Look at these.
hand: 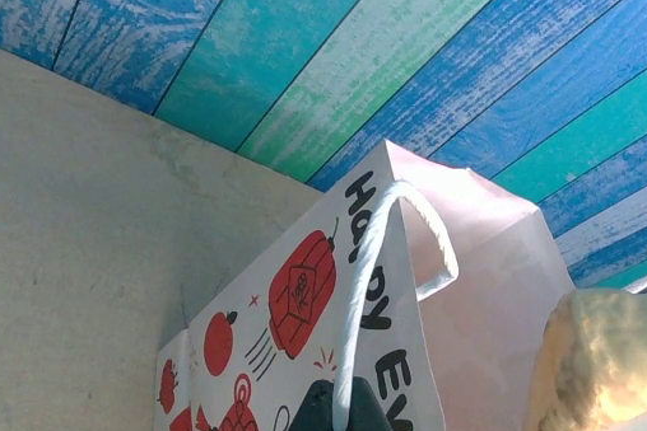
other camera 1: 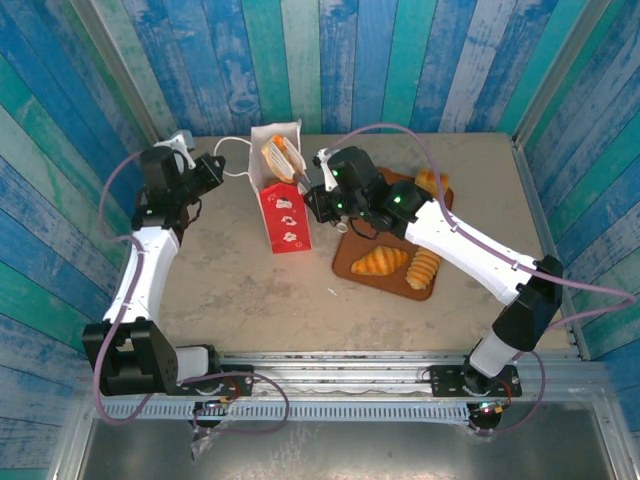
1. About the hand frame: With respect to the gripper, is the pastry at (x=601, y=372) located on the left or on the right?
right
